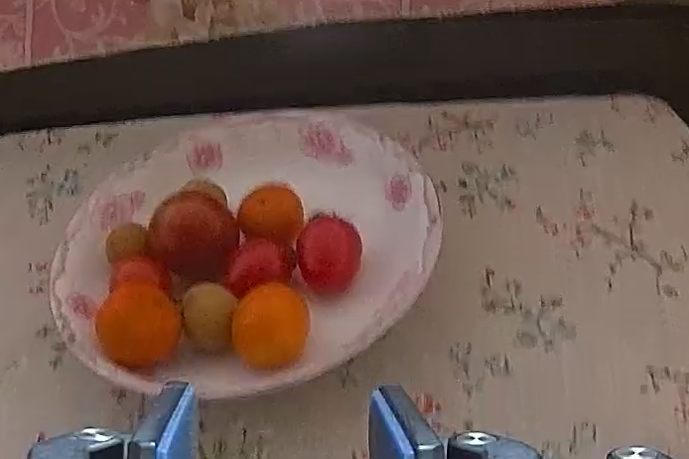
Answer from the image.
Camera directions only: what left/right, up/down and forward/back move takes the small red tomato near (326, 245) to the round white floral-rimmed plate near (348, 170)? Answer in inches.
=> Right by 0.6 in, up by 1.5 in, forward by 2.1 in
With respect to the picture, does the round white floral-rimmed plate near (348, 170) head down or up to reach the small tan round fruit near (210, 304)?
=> Down
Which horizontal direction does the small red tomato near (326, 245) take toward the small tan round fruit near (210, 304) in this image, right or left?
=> Left
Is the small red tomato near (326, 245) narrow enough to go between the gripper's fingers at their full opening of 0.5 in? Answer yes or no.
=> No
